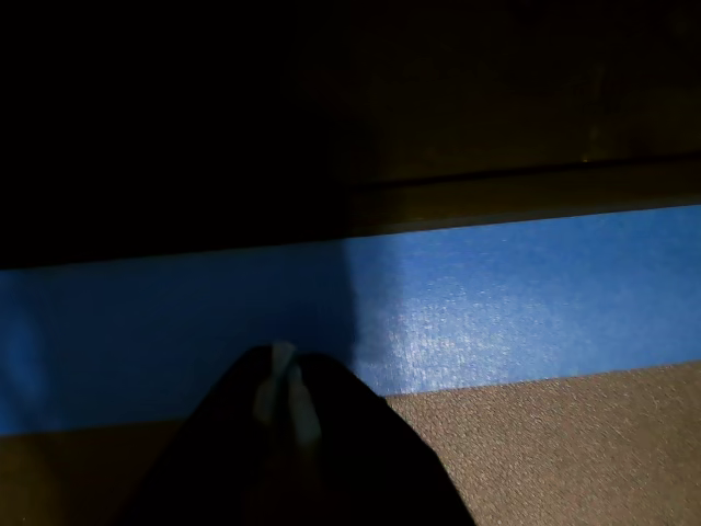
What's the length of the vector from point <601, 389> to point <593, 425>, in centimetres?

around 1.2 cm

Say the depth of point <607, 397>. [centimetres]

around 11.3 cm

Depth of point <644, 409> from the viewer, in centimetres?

around 11.4 cm

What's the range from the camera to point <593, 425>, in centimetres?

around 11.5 cm

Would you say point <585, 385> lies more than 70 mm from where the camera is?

yep

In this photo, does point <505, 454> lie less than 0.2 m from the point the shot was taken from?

yep

